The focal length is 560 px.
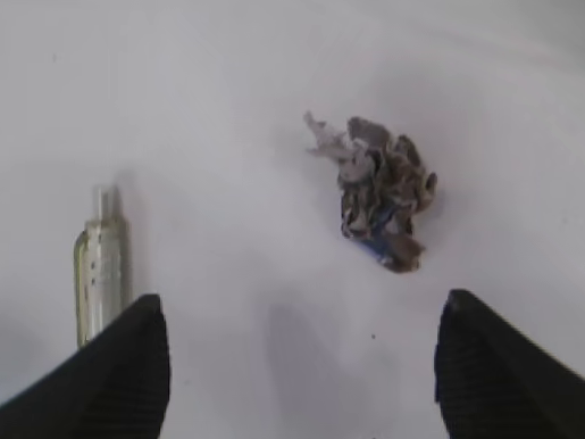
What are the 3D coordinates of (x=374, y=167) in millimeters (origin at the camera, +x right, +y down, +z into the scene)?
(23, -14, 152)

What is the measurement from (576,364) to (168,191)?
13.9 cm

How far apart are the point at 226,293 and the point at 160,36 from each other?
0.086 meters

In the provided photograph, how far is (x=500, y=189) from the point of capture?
17.1 centimetres

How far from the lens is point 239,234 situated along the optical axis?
182 mm

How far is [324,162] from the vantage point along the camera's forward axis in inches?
6.94

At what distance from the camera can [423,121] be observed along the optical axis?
0.172 meters

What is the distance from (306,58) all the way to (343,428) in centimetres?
11.9

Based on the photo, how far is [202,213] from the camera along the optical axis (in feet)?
0.599

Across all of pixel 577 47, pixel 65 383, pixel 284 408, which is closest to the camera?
pixel 65 383

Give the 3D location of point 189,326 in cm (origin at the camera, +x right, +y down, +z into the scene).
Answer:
(-3.4, 3.5, 18.7)

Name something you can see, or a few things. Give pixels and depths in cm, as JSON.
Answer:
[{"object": "crumpled paper", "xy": [381, 189], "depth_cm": 15.7}]

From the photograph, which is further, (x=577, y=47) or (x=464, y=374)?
(x=577, y=47)

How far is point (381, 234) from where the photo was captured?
0.540 ft

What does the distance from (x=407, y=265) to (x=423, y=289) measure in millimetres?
11

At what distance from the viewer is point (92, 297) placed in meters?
0.179

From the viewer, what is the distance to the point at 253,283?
0.600ft
